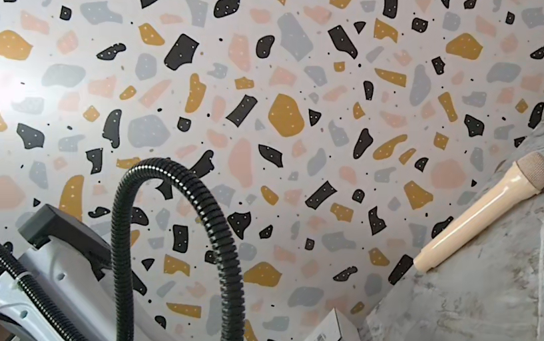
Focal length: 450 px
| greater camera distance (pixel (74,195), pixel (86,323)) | pixel (74,195) |
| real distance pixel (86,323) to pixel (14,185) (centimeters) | 46.8 |
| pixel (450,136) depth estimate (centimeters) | 72.7 |
